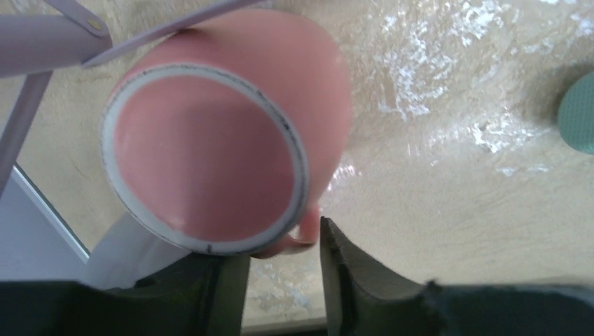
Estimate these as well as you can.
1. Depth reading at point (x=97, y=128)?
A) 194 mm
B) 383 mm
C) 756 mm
A
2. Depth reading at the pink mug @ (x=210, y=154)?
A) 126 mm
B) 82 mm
B
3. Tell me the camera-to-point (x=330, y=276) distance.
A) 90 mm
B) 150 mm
A
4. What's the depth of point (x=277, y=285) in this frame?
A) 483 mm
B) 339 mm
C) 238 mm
C
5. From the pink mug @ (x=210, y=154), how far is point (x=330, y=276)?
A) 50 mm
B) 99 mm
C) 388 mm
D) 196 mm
A
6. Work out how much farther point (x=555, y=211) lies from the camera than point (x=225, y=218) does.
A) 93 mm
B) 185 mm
A
